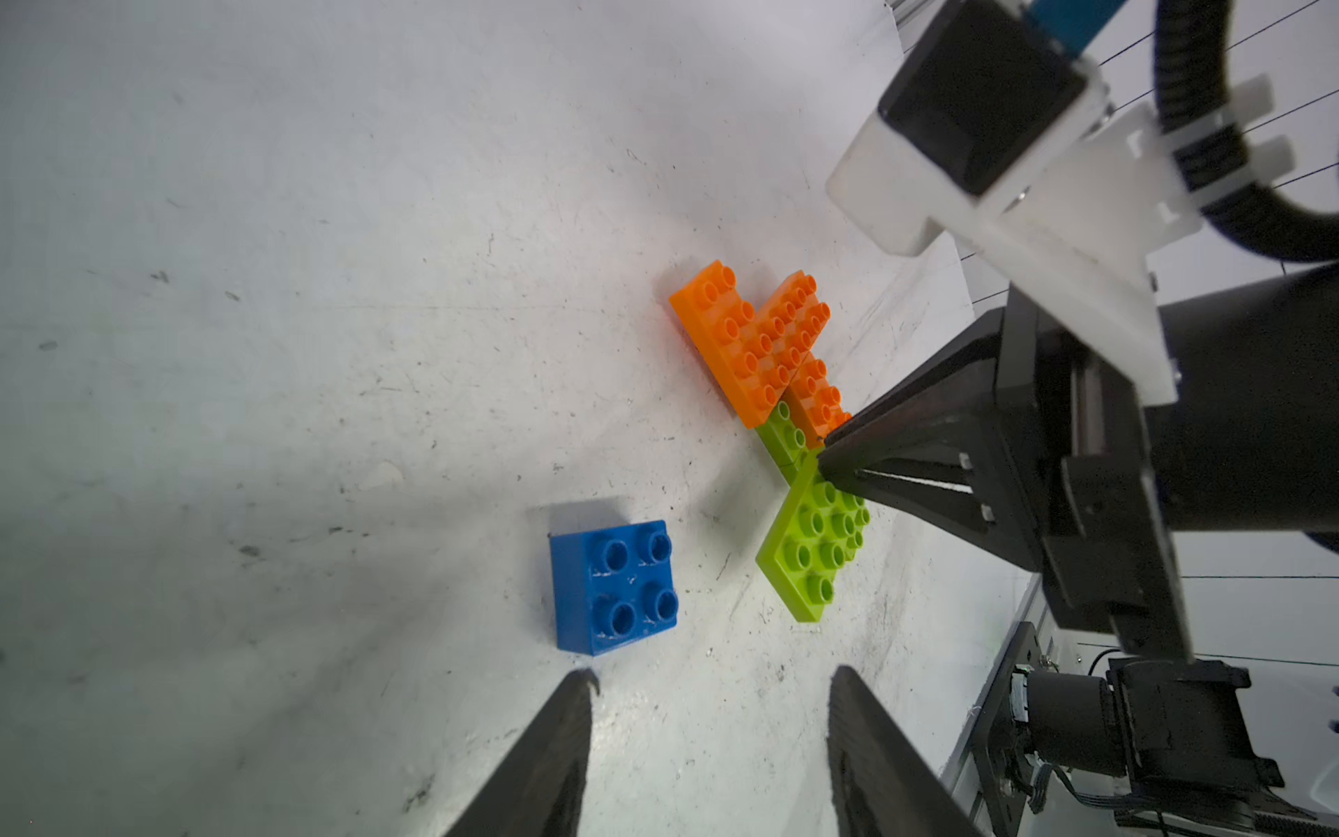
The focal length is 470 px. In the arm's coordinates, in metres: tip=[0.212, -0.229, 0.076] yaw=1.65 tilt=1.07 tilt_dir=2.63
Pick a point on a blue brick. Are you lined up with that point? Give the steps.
Blue brick: pixel (614, 587)
Going straight down, the gripper lands at: (538, 660)
Error right in the image ≈ 0.011 m
Error up in the image ≈ 0.018 m
Image right, in the arm's axes = (cos(yaw), sin(yaw)) = (cos(1.65), sin(1.65)) = (-0.079, 0.997)
Image up, in the arm's axes = (-sin(yaw), cos(yaw)) = (-0.997, -0.079)
Move = error right × image right + error up × image up = 0.011 × (-0.079, 0.997) + 0.018 × (-0.997, -0.079) = (-0.019, 0.010) m
Target = tip + move = (0.212, -0.229) + (-0.019, 0.010) = (0.193, -0.219) m
Length of the move = √((-0.019)² + 0.010²) = 0.021 m
Lined up (within 0.02 m)? 0.021 ≥ 0.02, so no
